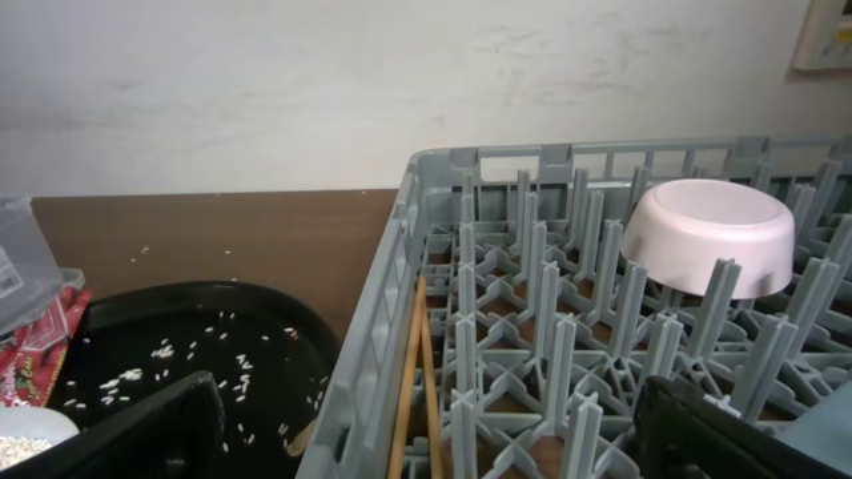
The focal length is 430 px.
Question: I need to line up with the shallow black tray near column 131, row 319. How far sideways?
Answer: 27.7 centimeters to the left

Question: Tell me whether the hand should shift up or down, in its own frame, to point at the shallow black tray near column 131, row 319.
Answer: down

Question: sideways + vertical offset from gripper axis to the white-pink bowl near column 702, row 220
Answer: 19.5 centimeters to the right, 4.2 centimeters down

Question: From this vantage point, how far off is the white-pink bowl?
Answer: ~30.1 centimeters

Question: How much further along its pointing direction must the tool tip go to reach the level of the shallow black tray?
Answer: ~26.2 centimeters

